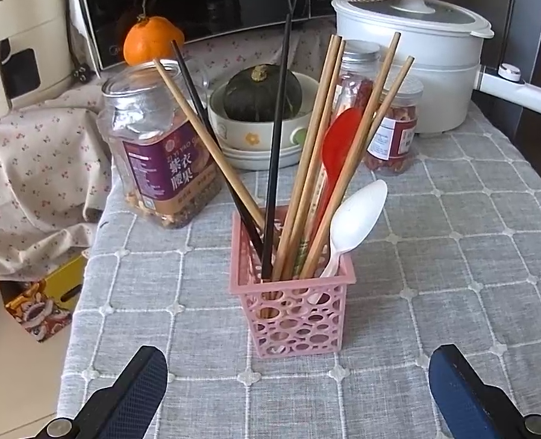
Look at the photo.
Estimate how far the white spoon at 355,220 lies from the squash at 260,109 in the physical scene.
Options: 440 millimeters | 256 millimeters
256 millimeters
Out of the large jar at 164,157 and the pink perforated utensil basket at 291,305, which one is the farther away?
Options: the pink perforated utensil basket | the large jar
the large jar
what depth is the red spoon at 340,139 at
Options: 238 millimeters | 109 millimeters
238 millimeters
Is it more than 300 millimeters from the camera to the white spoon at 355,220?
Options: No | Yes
No
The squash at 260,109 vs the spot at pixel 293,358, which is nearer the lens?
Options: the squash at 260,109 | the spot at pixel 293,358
the spot at pixel 293,358
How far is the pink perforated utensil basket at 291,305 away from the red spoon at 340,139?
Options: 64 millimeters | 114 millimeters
114 millimeters
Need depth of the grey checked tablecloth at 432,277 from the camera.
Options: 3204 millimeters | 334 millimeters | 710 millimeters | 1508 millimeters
334 millimeters
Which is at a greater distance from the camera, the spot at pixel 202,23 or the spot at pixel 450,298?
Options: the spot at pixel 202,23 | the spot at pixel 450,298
the spot at pixel 202,23
